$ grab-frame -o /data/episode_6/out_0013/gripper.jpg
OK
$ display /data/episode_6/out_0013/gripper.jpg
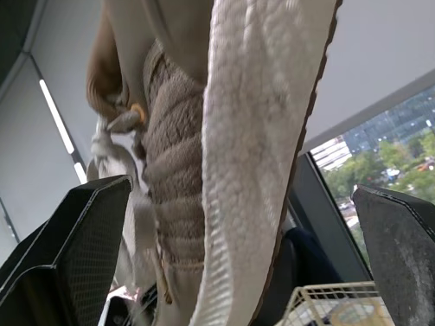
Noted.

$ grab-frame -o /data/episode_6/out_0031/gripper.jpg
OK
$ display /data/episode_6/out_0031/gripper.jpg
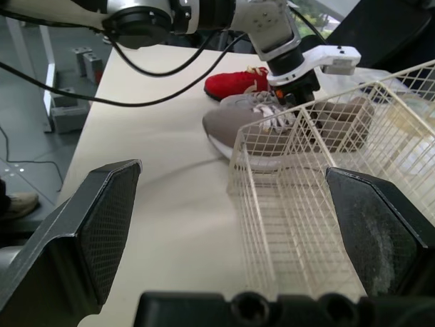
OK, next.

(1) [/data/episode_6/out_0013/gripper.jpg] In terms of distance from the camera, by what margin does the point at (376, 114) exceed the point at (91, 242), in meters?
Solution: Approximately 0.783 meters.
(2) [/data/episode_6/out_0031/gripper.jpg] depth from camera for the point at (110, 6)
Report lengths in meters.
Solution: Approximately 0.261 meters.
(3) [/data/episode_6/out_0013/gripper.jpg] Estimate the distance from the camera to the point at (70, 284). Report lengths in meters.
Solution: Approximately 0.064 meters.
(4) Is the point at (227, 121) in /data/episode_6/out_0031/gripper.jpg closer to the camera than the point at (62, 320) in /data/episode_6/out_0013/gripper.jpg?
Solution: No.
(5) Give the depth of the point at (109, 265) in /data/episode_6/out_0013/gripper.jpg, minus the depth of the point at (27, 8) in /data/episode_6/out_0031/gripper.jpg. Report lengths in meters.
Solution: -0.147 meters.
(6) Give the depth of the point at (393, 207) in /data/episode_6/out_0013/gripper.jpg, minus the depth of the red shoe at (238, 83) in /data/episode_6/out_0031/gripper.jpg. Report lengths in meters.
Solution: -0.425 meters.
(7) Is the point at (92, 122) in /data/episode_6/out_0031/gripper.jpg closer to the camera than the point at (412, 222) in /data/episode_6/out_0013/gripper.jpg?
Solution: No.
